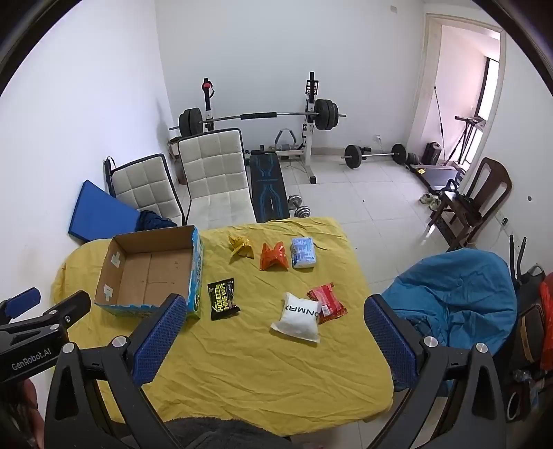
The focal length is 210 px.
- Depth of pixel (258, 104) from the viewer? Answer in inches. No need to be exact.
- 77 inches
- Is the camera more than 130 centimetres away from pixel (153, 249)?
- no
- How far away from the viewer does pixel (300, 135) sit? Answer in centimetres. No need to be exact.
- 225 centimetres
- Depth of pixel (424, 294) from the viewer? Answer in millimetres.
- 760 millimetres
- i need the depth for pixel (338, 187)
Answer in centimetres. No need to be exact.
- 213 centimetres
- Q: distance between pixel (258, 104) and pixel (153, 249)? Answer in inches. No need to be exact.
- 76 inches
